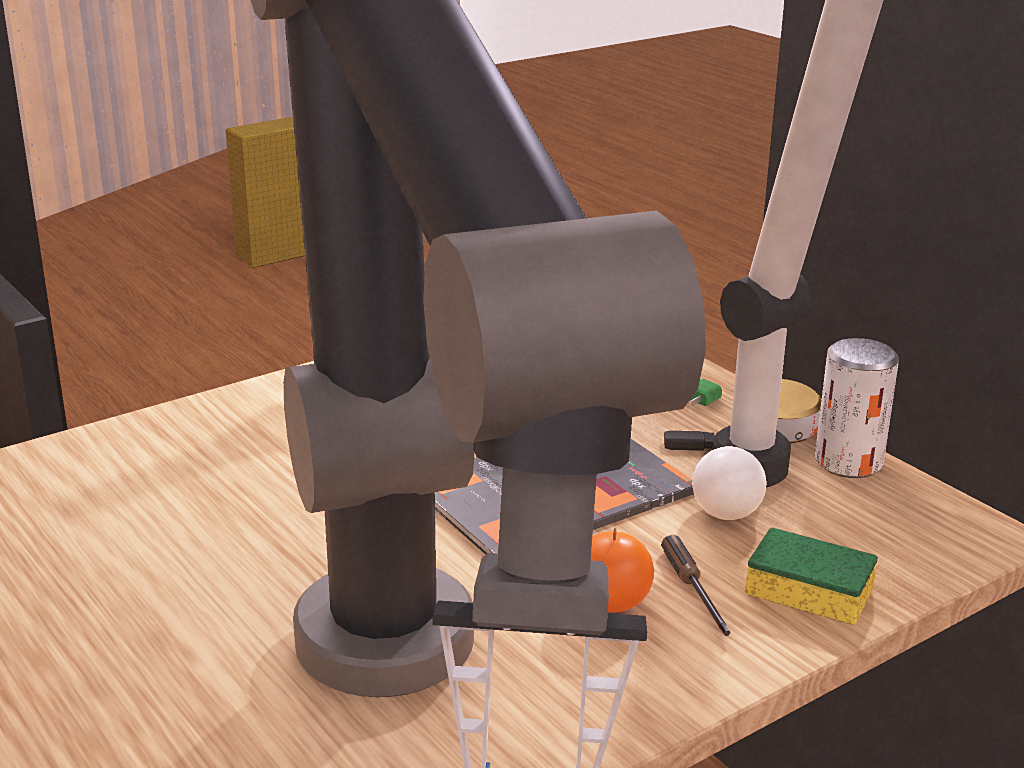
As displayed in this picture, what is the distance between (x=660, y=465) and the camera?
1349mm

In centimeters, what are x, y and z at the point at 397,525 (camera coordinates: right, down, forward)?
(-8.3, 10.3, 101.8)

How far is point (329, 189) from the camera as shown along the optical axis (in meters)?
0.928

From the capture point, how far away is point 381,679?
1040 millimetres

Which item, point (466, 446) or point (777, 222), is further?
point (777, 222)

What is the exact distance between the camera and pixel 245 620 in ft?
3.728

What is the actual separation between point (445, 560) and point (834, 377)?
1.334 feet

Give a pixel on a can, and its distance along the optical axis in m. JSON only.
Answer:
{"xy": [856, 407], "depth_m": 1.311}

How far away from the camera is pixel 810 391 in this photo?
1436mm

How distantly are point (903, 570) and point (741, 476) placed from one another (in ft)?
0.524

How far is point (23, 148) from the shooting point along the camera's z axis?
9.181 ft

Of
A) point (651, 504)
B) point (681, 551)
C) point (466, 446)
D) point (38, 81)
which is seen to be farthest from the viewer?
point (38, 81)

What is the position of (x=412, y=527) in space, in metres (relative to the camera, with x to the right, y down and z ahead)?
(-0.073, 0.105, 1.026)

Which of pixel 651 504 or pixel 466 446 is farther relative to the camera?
pixel 651 504

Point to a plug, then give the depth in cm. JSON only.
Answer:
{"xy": [688, 440], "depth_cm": 138.8}

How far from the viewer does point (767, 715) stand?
1.065 meters

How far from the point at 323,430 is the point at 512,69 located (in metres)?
5.796

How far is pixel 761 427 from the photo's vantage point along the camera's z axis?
131.4 centimetres

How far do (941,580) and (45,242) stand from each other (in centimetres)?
384.3
